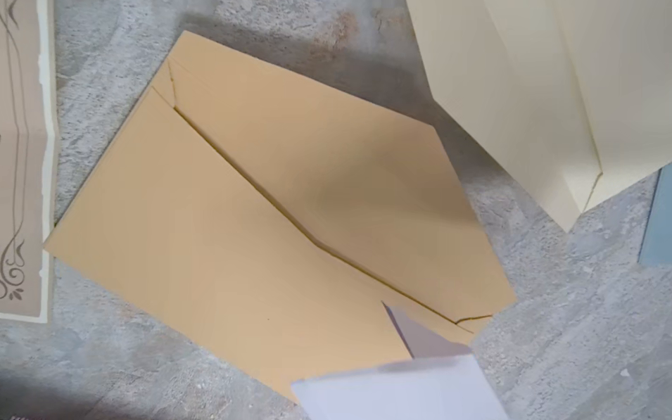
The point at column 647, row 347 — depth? I'd estimate 30.2cm.
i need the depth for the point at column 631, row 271 It's about 28.1cm away.
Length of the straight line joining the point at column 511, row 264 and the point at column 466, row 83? About 10.1cm, straight-line.
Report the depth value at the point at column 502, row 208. That's 25.6cm.
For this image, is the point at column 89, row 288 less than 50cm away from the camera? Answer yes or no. Yes.
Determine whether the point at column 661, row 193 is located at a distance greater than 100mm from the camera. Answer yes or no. Yes.
